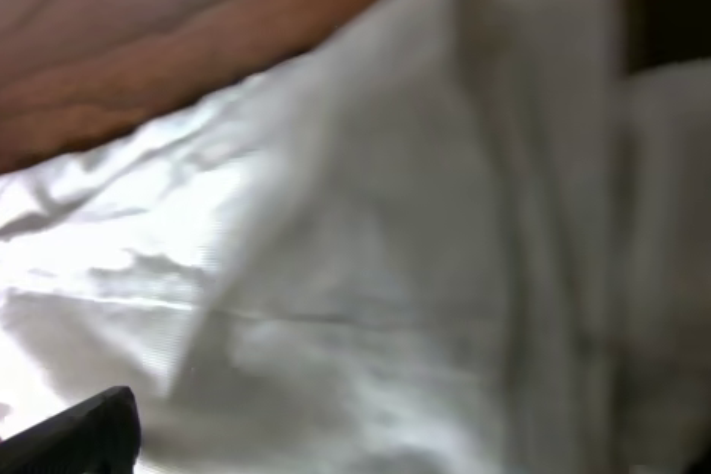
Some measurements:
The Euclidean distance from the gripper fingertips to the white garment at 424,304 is 1.2 inches.
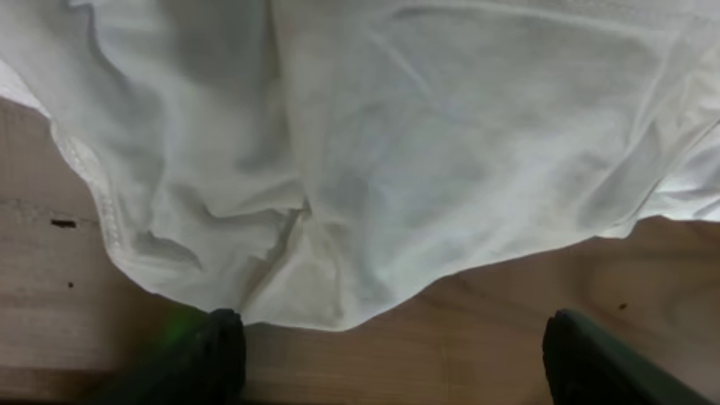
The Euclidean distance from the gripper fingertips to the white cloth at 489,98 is 3.0 inches.
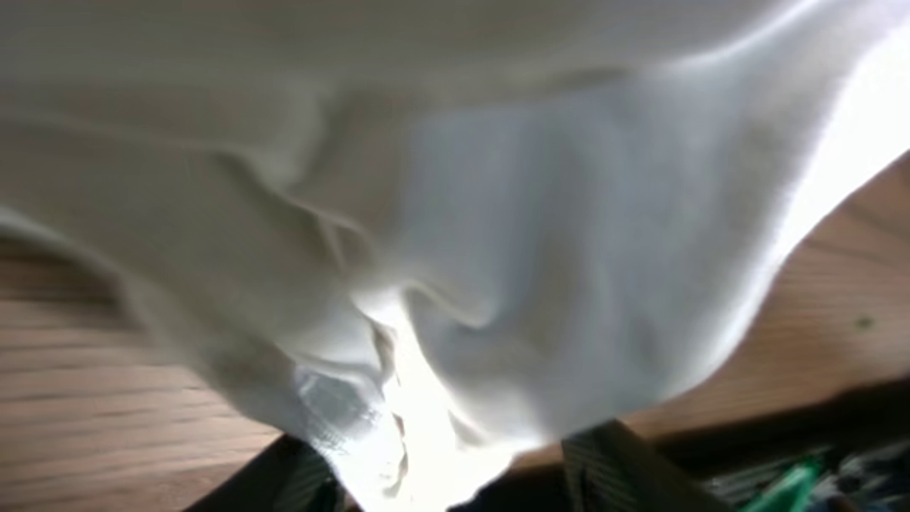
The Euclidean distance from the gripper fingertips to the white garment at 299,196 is 2.2 inches.
